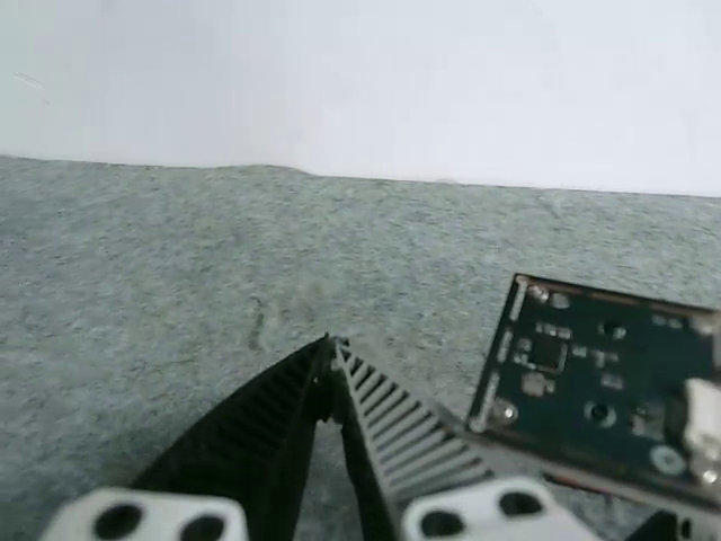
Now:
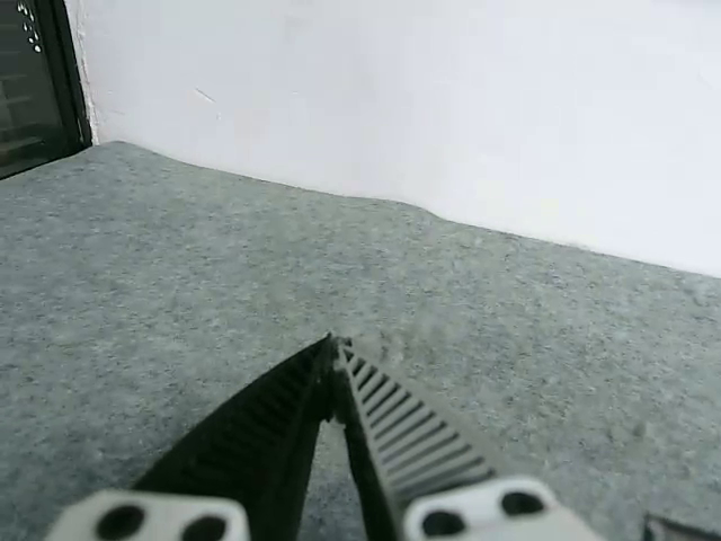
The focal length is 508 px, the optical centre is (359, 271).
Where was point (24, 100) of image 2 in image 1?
out of view
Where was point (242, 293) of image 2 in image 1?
[104, 288]
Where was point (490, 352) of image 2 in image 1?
[368, 298]
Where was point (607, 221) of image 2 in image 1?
[468, 152]
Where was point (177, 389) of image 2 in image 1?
[38, 402]
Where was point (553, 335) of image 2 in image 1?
[427, 270]
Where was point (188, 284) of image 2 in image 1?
[41, 290]
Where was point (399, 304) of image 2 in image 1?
[275, 269]
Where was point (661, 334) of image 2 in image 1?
[525, 250]
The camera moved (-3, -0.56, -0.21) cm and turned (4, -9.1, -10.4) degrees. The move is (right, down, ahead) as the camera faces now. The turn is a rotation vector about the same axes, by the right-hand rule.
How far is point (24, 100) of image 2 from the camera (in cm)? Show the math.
Match in image 1: out of view, so can't triangulate
Estimated depth ≈ 46.0 cm
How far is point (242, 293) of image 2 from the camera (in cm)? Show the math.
Match in image 1: (104, 288)
Lens distortion: small
With the camera's turn undone = (104, 288) rotated by (-4, 9.1, 10.4) degrees = (196, 285)
Parallax in x = 196 − 242 = -46 px
Pixels from centre = 196 − 359 = -163 px
Depth = (focal length × move right − pixels from centre × move ahead) ÷ parallax = (508 × (-3) − (-163) × (-0.21)) ÷ (-46) = (-1524 − 34.23) ÷ (-46) = -1558.23 ÷ (-46) = 33.9 cm
